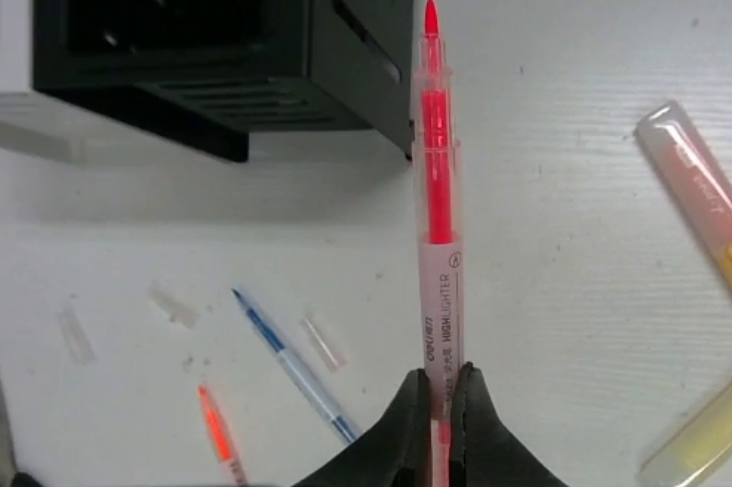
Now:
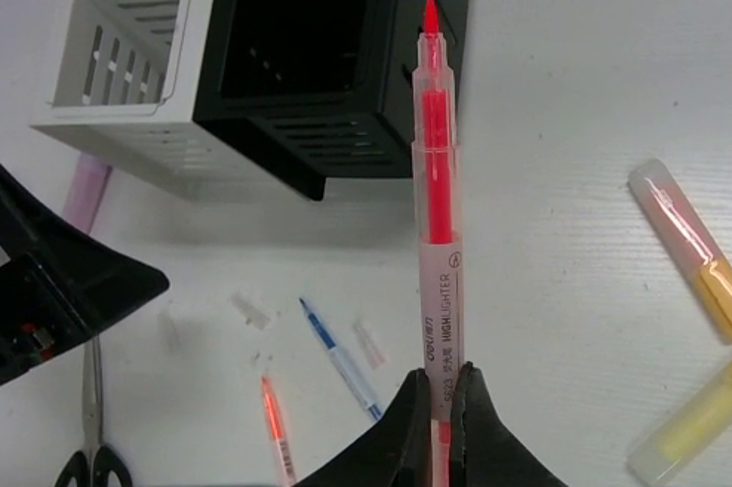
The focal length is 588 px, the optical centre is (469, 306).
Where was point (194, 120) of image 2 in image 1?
[36, 89]
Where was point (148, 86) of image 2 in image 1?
out of view
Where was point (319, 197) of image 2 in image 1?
[242, 158]
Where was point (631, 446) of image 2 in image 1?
[644, 454]
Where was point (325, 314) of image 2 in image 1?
[266, 308]
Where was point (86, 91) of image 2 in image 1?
out of view
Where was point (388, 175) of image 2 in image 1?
[329, 128]
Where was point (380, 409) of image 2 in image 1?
[347, 420]
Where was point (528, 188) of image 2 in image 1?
[509, 141]
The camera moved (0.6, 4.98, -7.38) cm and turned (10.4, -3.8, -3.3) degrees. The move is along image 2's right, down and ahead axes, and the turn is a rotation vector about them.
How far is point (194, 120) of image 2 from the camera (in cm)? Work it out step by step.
Match in image 1: (36, 89)
Lens distortion: small
Without the rotation = (36, 89) rotated by (-10.4, 3.8, 3.3) degrees = (122, 189)
Disparity in x = 122 − 194 = -72 px
Pixels from centre = 122 − 469 = -347 px
Depth = (focal length × move right − pixels from centre × move ahead) / disparity = (588 × 0.6 − (-347) × (-7.38)) / (-72) = (352.8 − 2560.86) / (-72) = -2208.06 / (-72) = 30.7 cm
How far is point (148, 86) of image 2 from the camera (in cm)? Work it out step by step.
Match in image 1: out of view, so can't triangulate
Depth ≈ 38.8 cm
